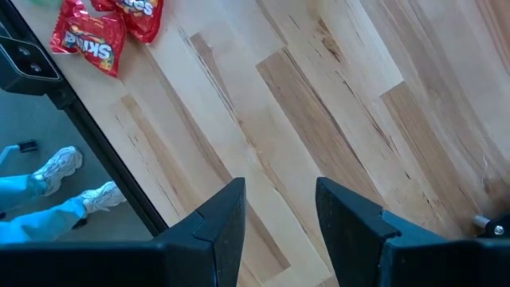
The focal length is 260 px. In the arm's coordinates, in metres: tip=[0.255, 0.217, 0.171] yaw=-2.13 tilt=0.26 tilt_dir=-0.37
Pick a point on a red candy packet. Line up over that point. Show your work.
Red candy packet: at (91, 36)
Where the gripper would land: (278, 143)
Offset right in the image ≈ -0.189 m
Offset up in the image ≈ 0.111 m
Image right, in the arm's axes = (cos(yaw), sin(yaw)) = (cos(-2.13), sin(-2.13)) = (-0.531, -0.848)
Image up, in the arm's axes = (-sin(yaw), cos(yaw)) = (0.848, -0.531)
Move = offset right * image right + offset up * image up = -0.189 * (-0.531, -0.848) + 0.111 * (0.848, -0.531) = (0.194, 0.101) m
New position = tip + move = (0.255, 0.217) + (0.194, 0.101) = (0.449, 0.318) m
Length of the move = sqrt(0.194^2 + 0.101^2) = 0.219 m
Lined up already (within 0.02 m)? 0.219 >= 0.02, so no
